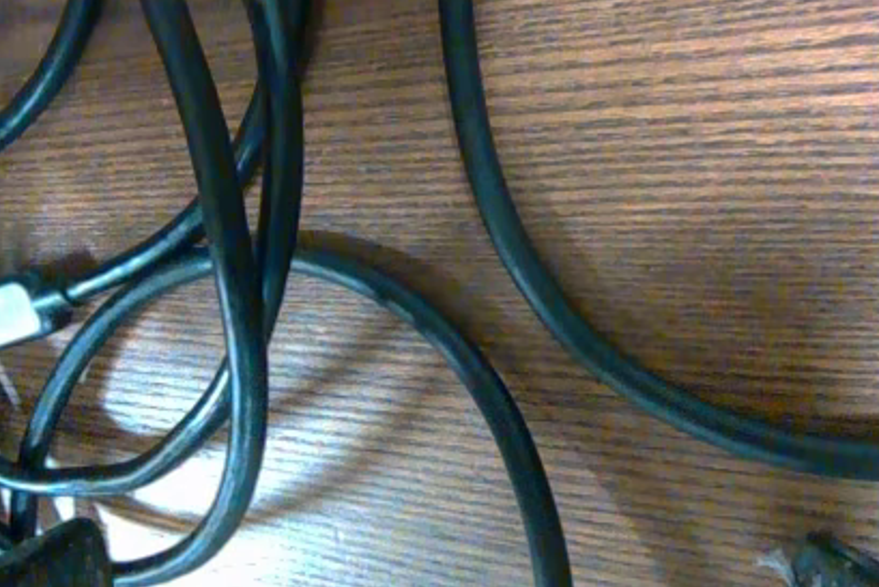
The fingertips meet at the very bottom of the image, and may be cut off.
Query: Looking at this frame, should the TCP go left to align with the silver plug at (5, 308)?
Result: Yes
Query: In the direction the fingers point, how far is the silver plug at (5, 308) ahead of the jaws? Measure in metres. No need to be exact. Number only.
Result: 0.07
